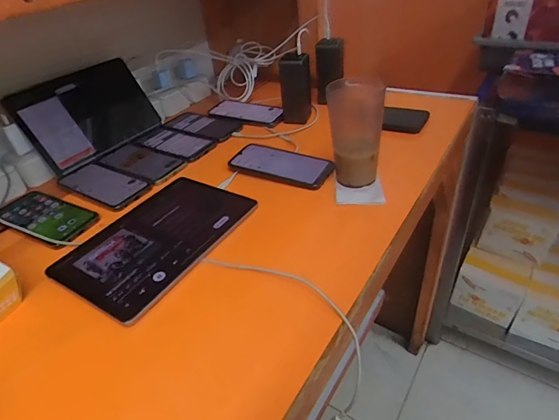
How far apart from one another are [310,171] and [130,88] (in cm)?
45.8

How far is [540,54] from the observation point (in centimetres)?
75.5

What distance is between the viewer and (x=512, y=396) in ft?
3.594

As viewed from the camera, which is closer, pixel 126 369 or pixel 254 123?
pixel 126 369

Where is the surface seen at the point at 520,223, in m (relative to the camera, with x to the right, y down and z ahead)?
(0.667, 0.038, 1.045)

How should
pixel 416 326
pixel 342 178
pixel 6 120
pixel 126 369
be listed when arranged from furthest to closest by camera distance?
pixel 416 326 → pixel 6 120 → pixel 342 178 → pixel 126 369

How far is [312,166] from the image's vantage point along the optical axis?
2.024ft

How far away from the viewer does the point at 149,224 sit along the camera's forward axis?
21.28 inches

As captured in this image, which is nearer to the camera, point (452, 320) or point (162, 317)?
point (162, 317)

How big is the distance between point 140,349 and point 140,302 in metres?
0.052

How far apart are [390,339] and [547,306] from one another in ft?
1.568

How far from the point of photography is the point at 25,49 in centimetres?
69.4

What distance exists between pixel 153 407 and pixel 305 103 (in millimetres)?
578

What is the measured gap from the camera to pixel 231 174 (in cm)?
63.3

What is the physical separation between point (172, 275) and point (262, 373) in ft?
0.512

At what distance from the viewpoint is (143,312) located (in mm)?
422

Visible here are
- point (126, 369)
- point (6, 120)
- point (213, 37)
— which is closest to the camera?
point (126, 369)

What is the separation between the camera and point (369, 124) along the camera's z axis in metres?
0.539

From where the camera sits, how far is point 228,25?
0.986 meters

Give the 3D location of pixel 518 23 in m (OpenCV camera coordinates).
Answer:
(0.507, -0.394, 0.800)

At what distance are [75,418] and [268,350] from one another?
19.9 cm

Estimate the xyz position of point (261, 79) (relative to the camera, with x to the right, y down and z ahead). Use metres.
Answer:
(-0.045, -0.333, 0.961)

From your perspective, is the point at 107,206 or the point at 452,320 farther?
the point at 452,320
